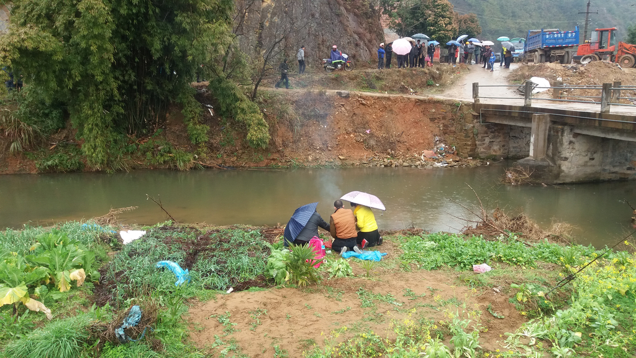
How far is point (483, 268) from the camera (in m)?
6.898
